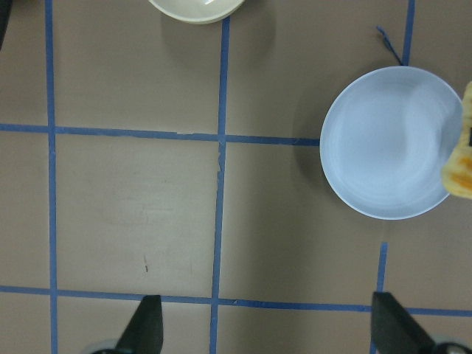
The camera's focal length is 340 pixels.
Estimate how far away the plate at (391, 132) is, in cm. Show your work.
Actual size: about 20.1 cm
Opposite edges: (374, 216), (403, 67)
Size in pixels = sqrt((403 - 374)^2 + (216 - 67)^2) = 152 px
Distance from the camera = focal length * actual size / size in pixels = 340 * 20.1 / 152 = 45.0 cm
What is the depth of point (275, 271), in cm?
50.4
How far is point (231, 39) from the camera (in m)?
0.464
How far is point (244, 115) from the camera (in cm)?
47.7
